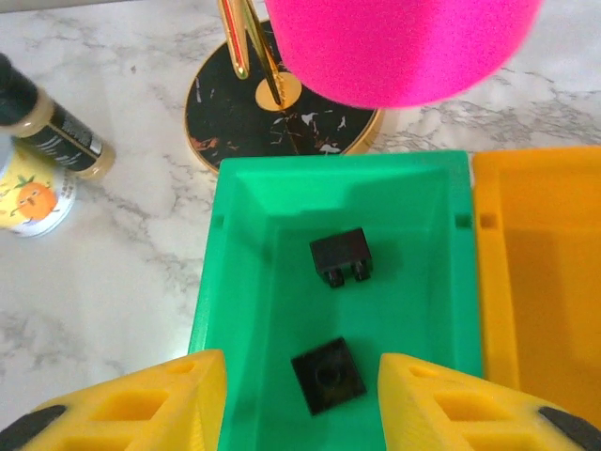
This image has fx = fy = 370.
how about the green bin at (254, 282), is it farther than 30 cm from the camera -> no
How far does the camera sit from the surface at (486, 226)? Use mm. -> ~150 mm
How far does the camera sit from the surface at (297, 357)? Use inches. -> ~7.8 in
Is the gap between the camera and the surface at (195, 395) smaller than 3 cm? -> no
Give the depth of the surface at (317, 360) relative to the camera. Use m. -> ~0.199 m
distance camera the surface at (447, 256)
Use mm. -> ~157 mm
